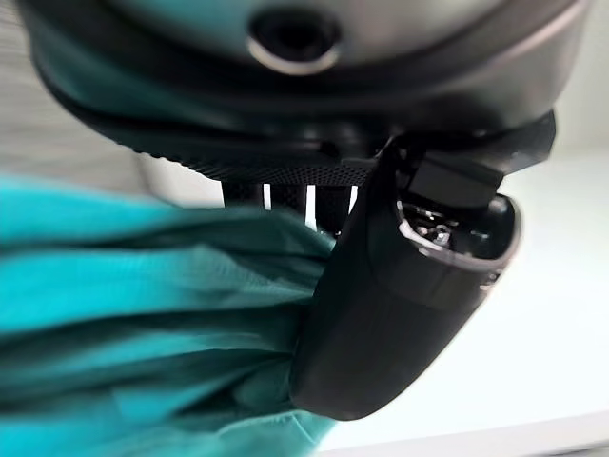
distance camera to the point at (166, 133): 2.4 in.
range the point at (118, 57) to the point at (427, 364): 3.8 in.
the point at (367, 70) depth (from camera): 1.8 in.
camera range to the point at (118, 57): 1.8 in.
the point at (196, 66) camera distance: 1.8 in.
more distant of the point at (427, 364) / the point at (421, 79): The point at (427, 364).
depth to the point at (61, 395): 4.4 in.
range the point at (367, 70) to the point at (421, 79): 0.3 in.
